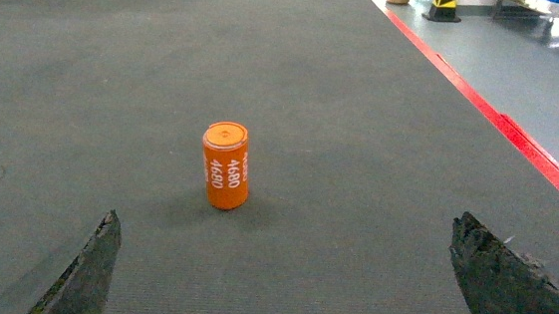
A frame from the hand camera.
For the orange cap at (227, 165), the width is 1.6 inches.
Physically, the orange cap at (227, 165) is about 3.5 inches in length.
